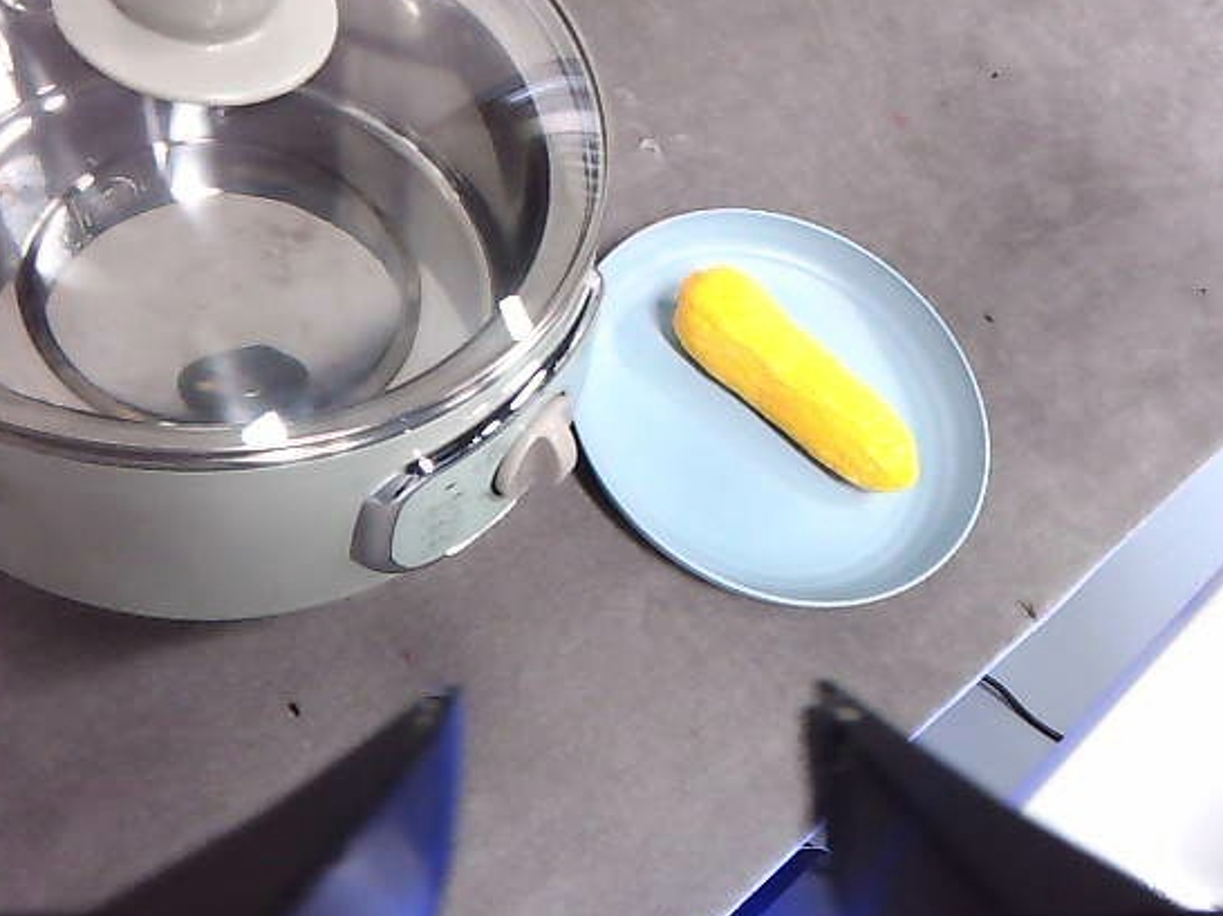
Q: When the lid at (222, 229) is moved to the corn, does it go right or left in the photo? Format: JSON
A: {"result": "right"}
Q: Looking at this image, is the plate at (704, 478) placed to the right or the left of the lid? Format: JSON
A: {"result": "right"}
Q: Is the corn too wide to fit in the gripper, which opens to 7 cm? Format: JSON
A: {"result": false}
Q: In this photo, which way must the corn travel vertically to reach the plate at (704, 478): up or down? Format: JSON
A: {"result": "down"}
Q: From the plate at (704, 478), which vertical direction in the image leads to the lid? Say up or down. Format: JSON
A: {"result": "up"}
